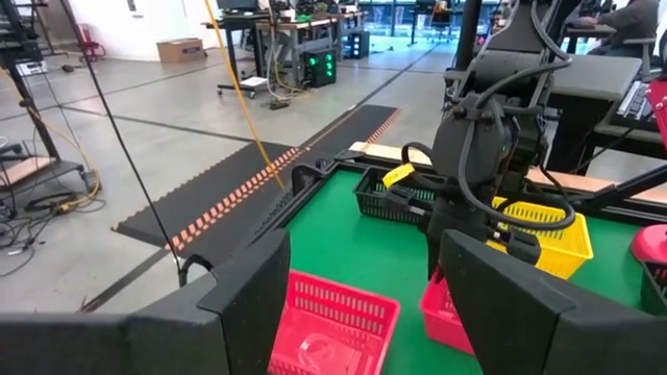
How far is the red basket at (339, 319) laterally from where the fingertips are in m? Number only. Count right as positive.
-0.007
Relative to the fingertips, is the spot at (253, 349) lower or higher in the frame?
lower
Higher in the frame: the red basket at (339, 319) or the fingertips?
the fingertips
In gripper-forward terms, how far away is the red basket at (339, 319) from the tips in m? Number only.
0.243
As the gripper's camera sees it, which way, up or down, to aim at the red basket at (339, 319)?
down
